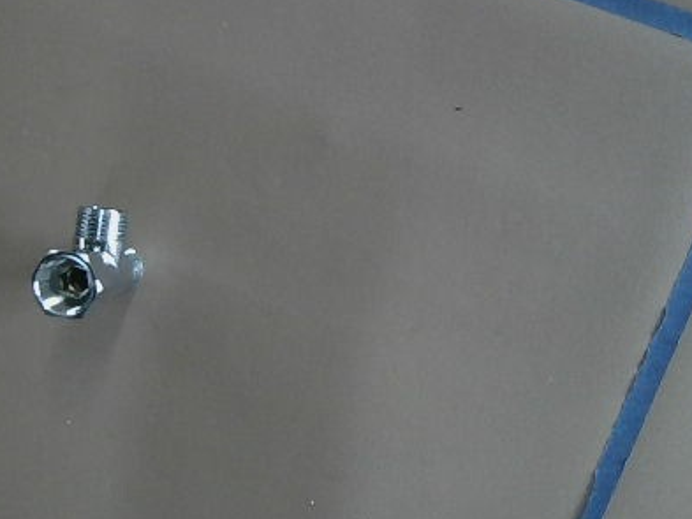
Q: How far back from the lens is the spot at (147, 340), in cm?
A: About 34.6 cm
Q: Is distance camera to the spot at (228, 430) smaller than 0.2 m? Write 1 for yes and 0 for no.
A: 0
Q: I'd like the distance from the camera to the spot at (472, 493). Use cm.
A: About 34.2 cm
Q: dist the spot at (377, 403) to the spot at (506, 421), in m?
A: About 0.053 m
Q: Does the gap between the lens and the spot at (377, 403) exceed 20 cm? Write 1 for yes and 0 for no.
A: 1
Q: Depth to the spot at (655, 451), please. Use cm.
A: About 33.4 cm
